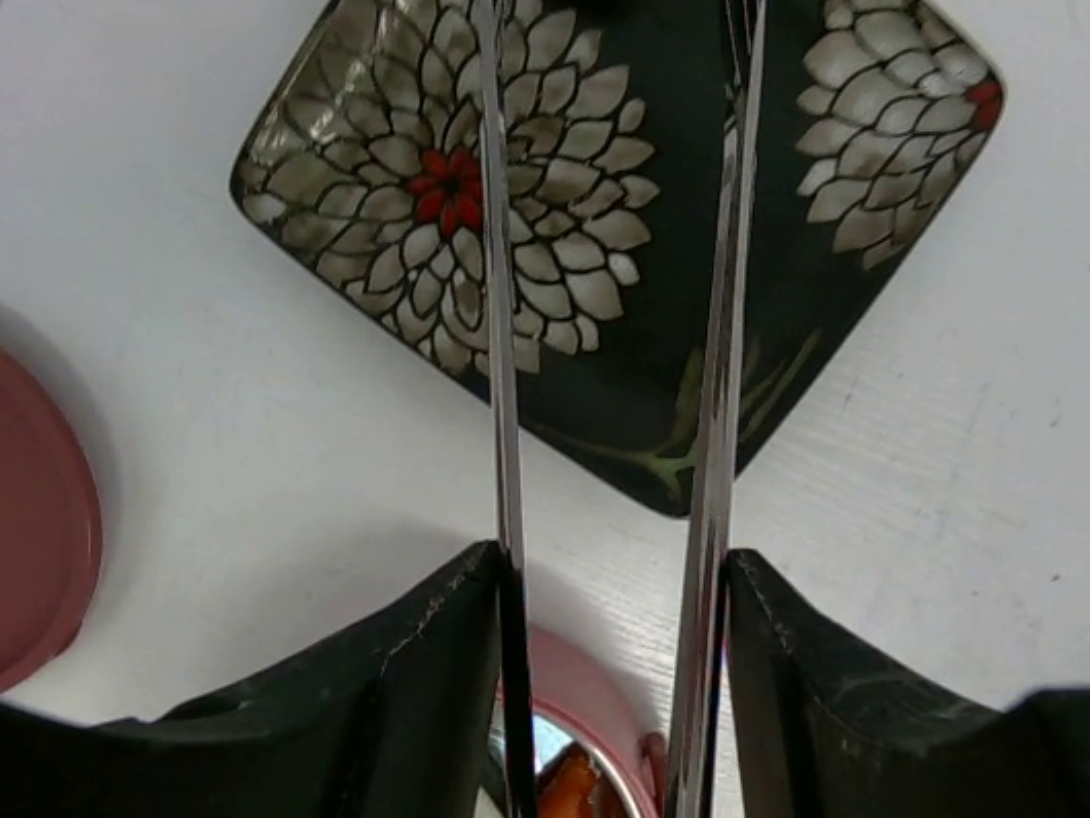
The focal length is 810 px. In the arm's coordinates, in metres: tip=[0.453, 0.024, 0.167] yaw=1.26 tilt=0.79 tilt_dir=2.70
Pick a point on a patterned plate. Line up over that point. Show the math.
Patterned plate: pixel (358, 163)
Where the gripper would land: (578, 476)
Gap right in the image ≈ -0.071 m
Gap up in the image ≈ 0.106 m
Image right, in the arm's axes = (cos(yaw), sin(yaw)) = (cos(1.26), sin(1.26)) = (0.306, 0.952)
Image up, in the arm's axes = (-sin(yaw), cos(yaw)) = (-0.952, 0.306)
Move = gap right × image right + gap up × image up = -0.071 × (0.306, 0.952) + 0.106 × (-0.952, 0.306) = (-0.123, -0.035) m
New position = tip + move = (0.453, 0.024) + (-0.123, -0.035) = (0.330, -0.011) m
Length of the move = √((-0.123)² + (-0.035)²) = 0.128 m
Lined up before moving (within 0.02 m)? 0.128 ≥ 0.02, so no
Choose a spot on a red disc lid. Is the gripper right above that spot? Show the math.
Red disc lid: pixel (48, 488)
Where the gripper would land: (578, 476)
Gap right in the image ≈ -0.180 m
Gap up in the image ≈ 0.000 m
Image right, in the arm's axes = (cos(yaw), sin(yaw)) = (cos(1.26), sin(1.26)) = (0.306, 0.952)
Image up, in the arm's axes = (-sin(yaw), cos(yaw)) = (-0.952, 0.306)
Move = gap right × image right + gap up × image up = -0.180 × (0.306, 0.952) + 0.000 × (-0.952, 0.306) = (-0.055, -0.171) m
New position = tip + move = (0.453, 0.024) + (-0.055, -0.171) = (0.398, -0.147) m
Length of the move = √((-0.055)² + (-0.171)²) = 0.180 m
Lined up (within 0.02 m)? 0.180 ≥ 0.02, so no
